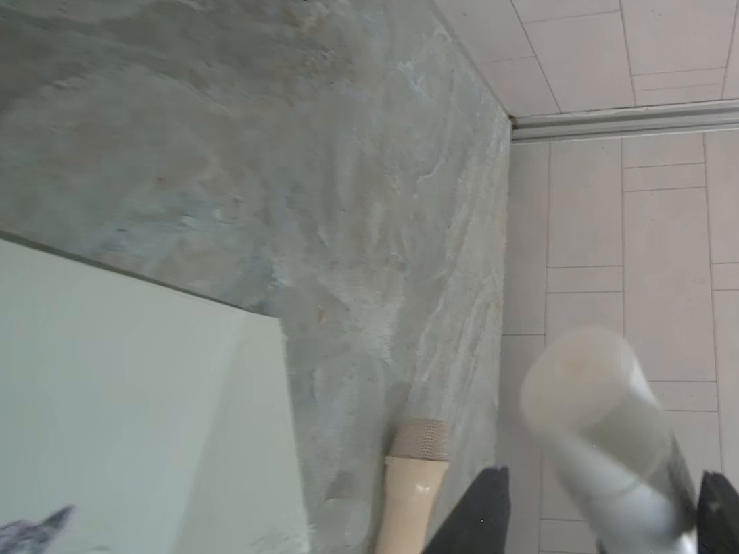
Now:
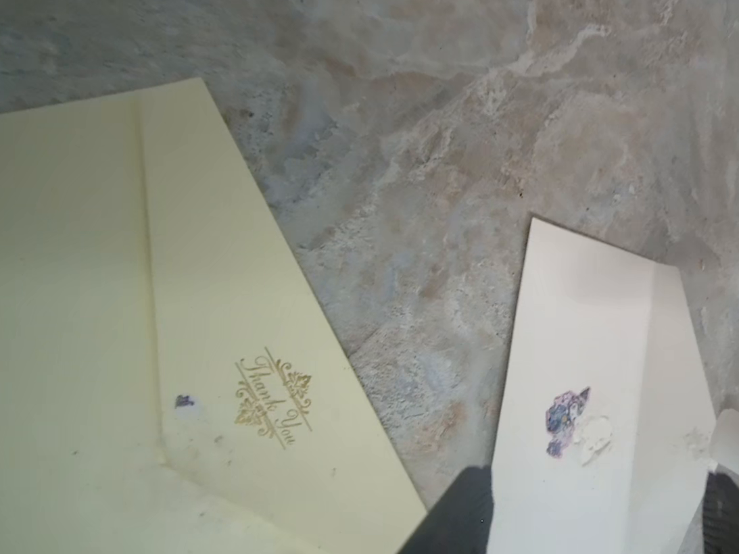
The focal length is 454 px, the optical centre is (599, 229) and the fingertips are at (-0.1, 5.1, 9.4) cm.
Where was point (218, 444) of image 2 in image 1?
out of view
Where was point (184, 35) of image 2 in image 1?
out of view
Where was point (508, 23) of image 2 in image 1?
out of view
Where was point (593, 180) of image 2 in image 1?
[142, 191]
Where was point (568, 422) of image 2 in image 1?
out of view
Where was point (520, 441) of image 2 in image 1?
out of view
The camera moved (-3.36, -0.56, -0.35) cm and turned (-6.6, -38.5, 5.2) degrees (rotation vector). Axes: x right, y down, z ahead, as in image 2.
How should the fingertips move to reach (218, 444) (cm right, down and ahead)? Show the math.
Same point in image 1: out of view, so can't triangulate
Depth by eye ~ 15.9 cm
Right of the camera ~ -13.4 cm
Down from the camera ~ 7.0 cm
Offset = (right, down, depth) - fingertips = (-13.4, 7.0, 15.9) - (-0.1, 5.1, 9.4) = (-13.3, 1.9, 6.5) cm
Between the fingers? no
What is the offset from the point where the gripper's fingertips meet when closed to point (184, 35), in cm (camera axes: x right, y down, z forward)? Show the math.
Same point in image 1: out of view, so can't triangulate
Depth by eye ~ 16.4 cm
Right of the camera ~ -15.0 cm
Down from the camera ~ -6.6 cm
Offset = (right, down, depth) - fingertips = (-15.0, -6.6, 16.4) - (-0.1, 5.1, 9.4) = (-14.9, -11.7, 7.0) cm
Between the fingers? no
